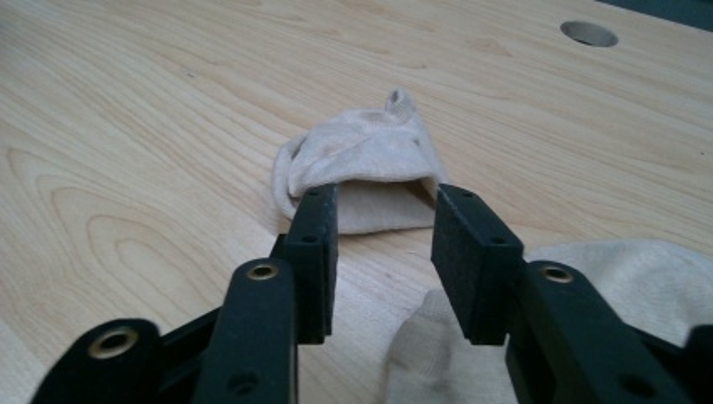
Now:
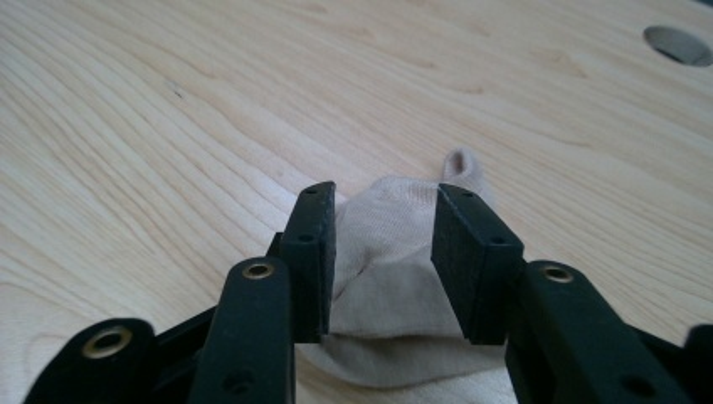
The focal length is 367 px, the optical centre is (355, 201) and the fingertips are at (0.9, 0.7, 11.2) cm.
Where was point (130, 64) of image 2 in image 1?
[154, 58]
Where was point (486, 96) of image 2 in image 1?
[429, 70]
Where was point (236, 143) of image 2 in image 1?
[234, 104]
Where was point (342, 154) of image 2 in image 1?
[314, 108]
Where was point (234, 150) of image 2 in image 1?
[233, 108]
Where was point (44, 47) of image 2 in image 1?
[90, 50]
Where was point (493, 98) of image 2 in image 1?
[434, 71]
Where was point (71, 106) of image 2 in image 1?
[111, 85]
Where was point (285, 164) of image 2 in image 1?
[271, 115]
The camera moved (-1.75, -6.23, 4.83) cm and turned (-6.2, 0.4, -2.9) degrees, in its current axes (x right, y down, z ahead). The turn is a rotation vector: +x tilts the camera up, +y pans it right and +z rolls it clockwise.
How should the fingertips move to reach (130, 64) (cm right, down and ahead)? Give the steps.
In image 1: (154, 58)
Lens distortion: small
Corrected for the turn = (154, 58) rotated by (6.2, -0.4, 2.9) degrees = (149, -2)
Disparity in y = -2 - 64 = -66 px
Pixels from centre = -2 - 201 = -203 px
Depth = (focal length · move down - pixels from centre · move ahead) / disparity = (367 · (-6.23) - (-203) · 4.83) / (-66) = (-2286.41 - (-980.49)) / (-66) = -1305.92 / (-66) = 19.8 cm
Right of the camera ≈ -12.3 cm
Down from the camera ≈ -7.5 cm
Offset = (right, down, depth) - fingertips = (-12.3, -7.5, 19.8) - (0.9, 0.7, 11.2) = (-13.2, -8.2, 8.6) cm
Between the fingers? no
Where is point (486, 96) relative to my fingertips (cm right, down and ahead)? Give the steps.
In image 1: (429, 70)
Lens distortion: small
Corrected for the turn = (429, 70) rotated by (6.2, -0.4, 2.9) degrees = (438, 28)
Disparity in y = 28 - 96 = -68 px
Pixels from centre = 28 - 201 = -173 px
Depth = (focal length · move down - pixels from centre · move ahead) / disparity = (367 · (-6.23) - (-173) · 4.83) / (-68) = (-2286.41 - (-835.59)) / (-68) = -1450.82 / (-68) = 21.3 cm
Right of the camera = (x - centre x) · depth / focal length = (486 - 355) · 21.3 / 367 = 7.6 cm
Down from the camera = (y - centre y) · depth / focal length = (96 - 201) · 21.3 / 367 = -6.1 cm
Offset = (right, down, depth) - fingertips = (7.6, -6.1, 21.3) - (0.9, 0.7, 11.2) = (6.7, -6.8, 10.1) cm
Between the fingers? no
